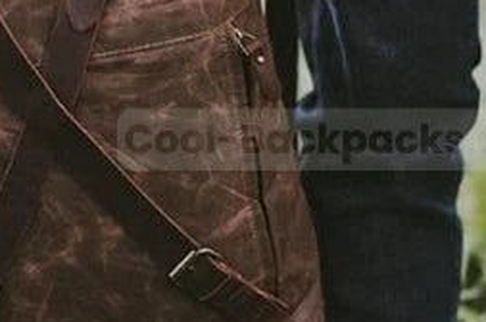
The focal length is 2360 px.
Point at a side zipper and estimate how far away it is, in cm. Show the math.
Location: (252, 135)
Opposite edges: (244, 29), (273, 294)
Apparent size = sqrt((273 - 244)^2 + (294 - 29)^2) = 267 px
Real size ≈ 16.8 cm
Distance = focal length * real size / apparent size = 2360 * 16.8 / 267 = 148.5 cm
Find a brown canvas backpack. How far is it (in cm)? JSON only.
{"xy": [52, 81], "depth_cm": 143.1}
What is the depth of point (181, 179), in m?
1.47
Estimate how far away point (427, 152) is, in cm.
158.0
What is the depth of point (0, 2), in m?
1.43
